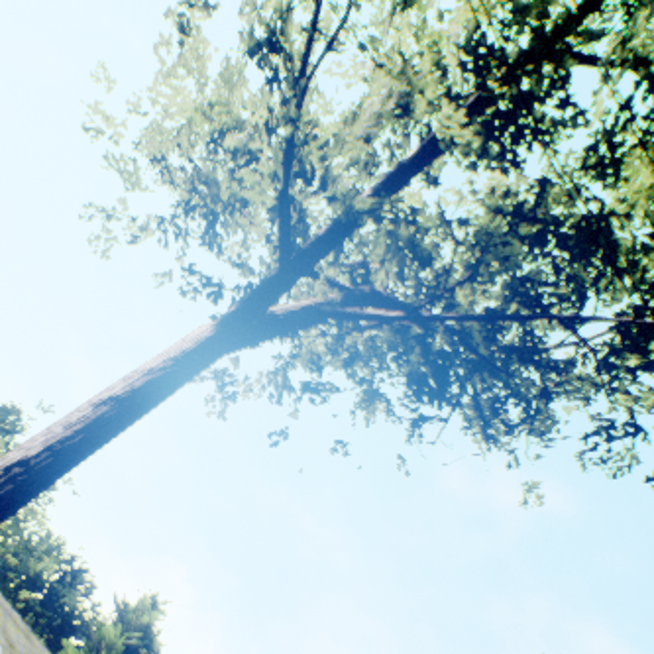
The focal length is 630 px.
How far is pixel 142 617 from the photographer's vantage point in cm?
6102

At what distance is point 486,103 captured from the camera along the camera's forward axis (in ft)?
34.4

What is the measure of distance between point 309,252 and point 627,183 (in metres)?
6.79

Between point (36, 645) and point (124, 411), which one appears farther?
point (36, 645)

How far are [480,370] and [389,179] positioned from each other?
16.7ft

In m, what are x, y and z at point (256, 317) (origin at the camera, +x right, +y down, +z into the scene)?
(-1.04, -0.09, 8.95)

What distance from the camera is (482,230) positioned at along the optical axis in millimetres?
13362

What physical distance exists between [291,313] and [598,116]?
453 cm

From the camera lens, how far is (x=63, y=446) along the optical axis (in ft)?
21.4

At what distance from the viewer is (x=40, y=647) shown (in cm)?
2048

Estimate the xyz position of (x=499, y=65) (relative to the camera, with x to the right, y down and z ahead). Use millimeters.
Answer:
(2157, -3294, 9484)

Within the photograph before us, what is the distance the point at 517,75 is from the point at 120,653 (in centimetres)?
6509

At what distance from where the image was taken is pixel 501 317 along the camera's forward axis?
10832 millimetres

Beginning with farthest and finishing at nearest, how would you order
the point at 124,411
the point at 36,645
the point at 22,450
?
the point at 36,645 → the point at 124,411 → the point at 22,450

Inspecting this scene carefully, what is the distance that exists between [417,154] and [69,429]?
21.6 ft

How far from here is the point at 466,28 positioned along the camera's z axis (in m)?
9.14

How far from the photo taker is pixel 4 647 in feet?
52.4

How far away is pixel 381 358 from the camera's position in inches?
713

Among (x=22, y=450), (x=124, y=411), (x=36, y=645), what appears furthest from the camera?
(x=36, y=645)

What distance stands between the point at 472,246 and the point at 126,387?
9.30 metres

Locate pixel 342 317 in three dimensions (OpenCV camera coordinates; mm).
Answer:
(191, -80, 10641)
